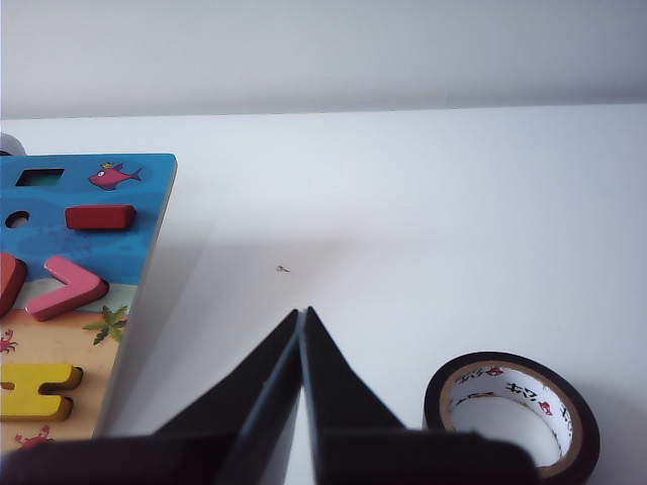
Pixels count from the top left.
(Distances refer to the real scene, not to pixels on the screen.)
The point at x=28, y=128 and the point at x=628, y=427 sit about 25in from each other.
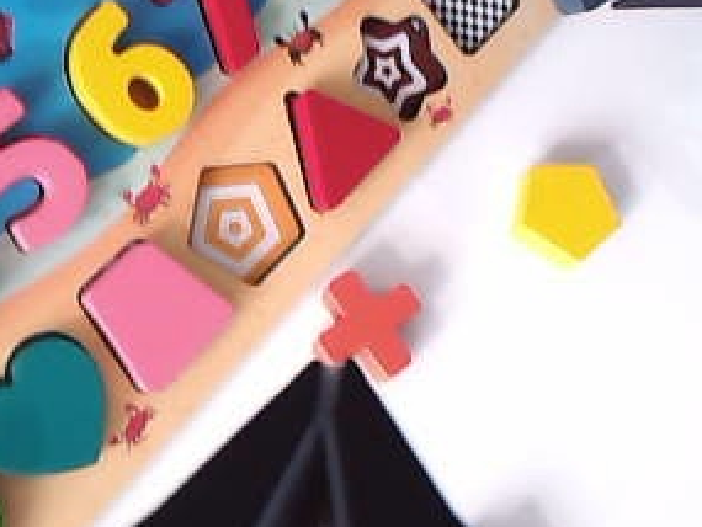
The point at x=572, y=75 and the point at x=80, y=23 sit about 7in from each other.
